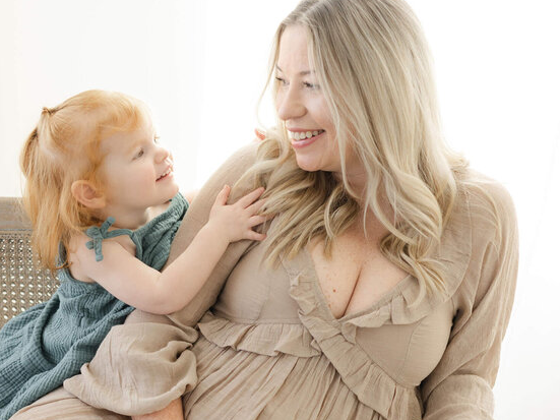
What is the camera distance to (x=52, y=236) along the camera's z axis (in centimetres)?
157

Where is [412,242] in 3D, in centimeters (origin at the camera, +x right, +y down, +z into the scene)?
(23, 6, 143)

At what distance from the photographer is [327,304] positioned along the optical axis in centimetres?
142

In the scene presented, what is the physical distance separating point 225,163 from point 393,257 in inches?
15.6

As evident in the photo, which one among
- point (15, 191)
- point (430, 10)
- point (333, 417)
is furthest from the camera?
point (15, 191)

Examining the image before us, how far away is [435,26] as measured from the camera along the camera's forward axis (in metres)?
2.37

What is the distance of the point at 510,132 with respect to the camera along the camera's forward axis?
2369mm

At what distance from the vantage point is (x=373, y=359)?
1413 millimetres

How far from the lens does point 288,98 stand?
1466 mm

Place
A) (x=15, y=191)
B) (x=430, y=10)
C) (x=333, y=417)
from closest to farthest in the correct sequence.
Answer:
(x=333, y=417) → (x=430, y=10) → (x=15, y=191)

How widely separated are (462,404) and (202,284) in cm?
50

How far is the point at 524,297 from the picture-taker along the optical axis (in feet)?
7.90

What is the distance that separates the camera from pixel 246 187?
1576mm

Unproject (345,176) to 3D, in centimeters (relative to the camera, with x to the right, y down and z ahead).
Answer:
(12, -6, 150)

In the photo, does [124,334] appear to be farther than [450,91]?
No

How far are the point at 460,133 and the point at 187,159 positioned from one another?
32.9 inches

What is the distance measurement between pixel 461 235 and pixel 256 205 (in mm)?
370

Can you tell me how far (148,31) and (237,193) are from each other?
1.18 meters

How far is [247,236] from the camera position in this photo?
150cm

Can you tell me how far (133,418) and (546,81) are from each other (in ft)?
4.86

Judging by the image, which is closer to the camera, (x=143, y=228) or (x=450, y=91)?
(x=143, y=228)

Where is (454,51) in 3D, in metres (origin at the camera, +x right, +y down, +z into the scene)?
(0.49, -0.45, 2.37)

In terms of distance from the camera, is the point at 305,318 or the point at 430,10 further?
the point at 430,10
